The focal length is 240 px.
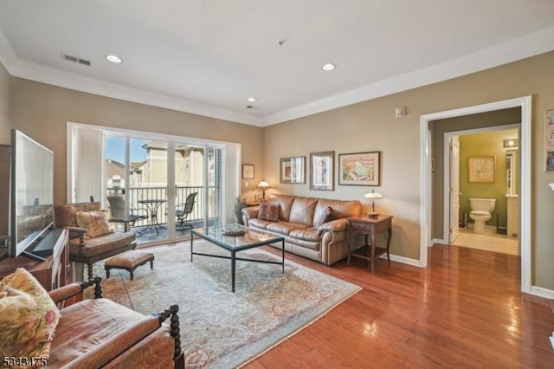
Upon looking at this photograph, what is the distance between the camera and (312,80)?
3.84m

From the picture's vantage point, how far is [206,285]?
2926mm

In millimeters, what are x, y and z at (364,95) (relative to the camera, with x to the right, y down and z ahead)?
(1536, -1551, 4148)

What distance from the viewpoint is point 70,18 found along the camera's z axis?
2.35m

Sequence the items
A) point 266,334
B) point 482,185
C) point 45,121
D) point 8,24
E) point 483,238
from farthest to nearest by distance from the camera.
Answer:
point 482,185
point 483,238
point 45,121
point 8,24
point 266,334

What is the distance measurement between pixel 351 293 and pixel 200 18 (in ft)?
11.0

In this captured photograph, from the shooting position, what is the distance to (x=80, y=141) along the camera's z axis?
379 cm

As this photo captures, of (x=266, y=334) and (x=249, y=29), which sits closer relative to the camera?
(x=266, y=334)

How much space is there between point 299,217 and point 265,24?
10.8 feet

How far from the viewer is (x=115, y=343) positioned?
1.04 m

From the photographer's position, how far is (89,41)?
2.72 meters

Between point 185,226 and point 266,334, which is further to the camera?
point 185,226

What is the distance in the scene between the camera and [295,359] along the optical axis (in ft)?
5.79

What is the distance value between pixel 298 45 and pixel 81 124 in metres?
3.56

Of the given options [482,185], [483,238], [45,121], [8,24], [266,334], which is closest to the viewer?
[266,334]

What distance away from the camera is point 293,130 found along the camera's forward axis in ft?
18.1

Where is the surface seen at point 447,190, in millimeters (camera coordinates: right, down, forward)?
(3496, 133, 4879)

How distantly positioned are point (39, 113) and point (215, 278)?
350cm

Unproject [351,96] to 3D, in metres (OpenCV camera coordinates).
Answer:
(1.35, -1.60, 4.32)

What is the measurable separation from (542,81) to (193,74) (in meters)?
4.37

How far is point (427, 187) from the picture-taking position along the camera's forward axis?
362cm

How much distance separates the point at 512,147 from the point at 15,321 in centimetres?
846
